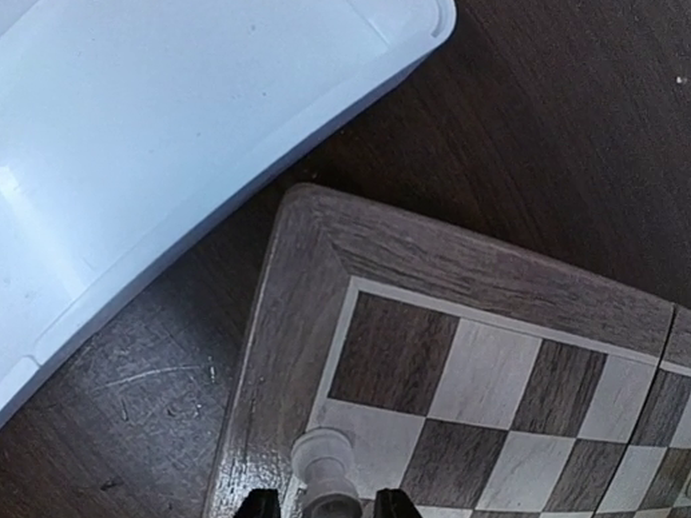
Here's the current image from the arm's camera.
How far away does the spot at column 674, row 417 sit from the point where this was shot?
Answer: 14.2 centimeters
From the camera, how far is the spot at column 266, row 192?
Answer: 13.5 centimeters
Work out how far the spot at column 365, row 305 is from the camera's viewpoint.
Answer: 11.8 centimeters
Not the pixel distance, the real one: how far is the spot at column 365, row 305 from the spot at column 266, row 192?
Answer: 4.6 centimeters
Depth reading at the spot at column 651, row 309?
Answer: 13.4 centimeters
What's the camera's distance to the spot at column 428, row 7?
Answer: 9.7 centimeters
